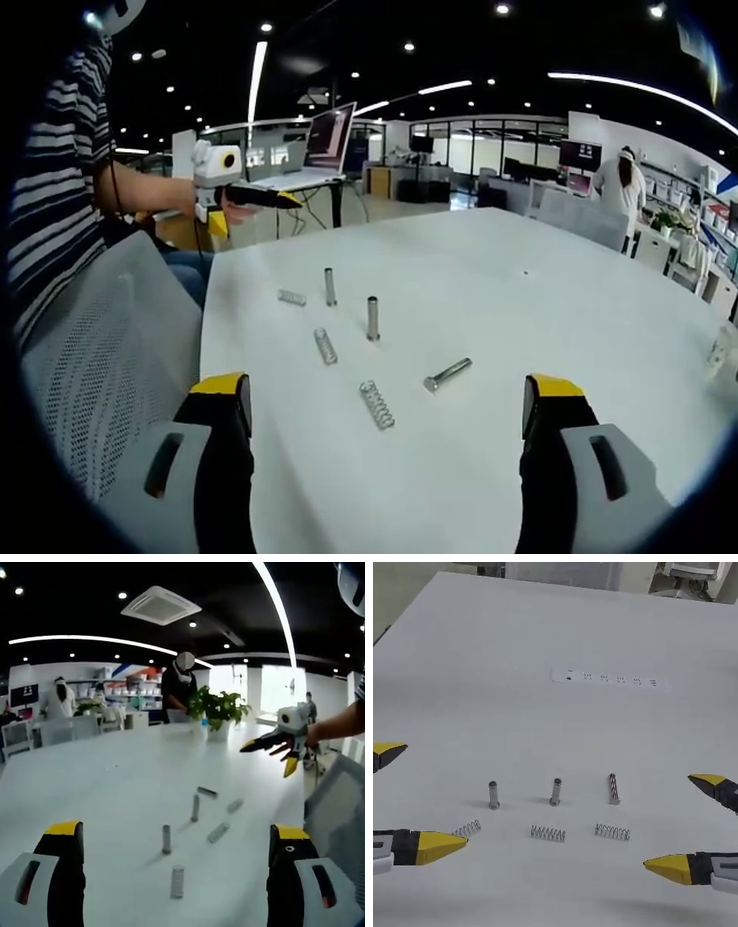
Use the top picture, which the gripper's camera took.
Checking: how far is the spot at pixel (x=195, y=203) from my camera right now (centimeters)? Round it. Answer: 29 cm.
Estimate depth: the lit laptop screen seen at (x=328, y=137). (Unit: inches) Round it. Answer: 29 in.
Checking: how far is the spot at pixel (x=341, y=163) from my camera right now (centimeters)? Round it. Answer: 67 cm.
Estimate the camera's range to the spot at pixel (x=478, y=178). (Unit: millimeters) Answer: 4649 mm.
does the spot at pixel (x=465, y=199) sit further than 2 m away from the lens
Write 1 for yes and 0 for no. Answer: 1
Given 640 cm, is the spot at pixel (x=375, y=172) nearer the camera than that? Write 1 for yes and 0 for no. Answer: 1
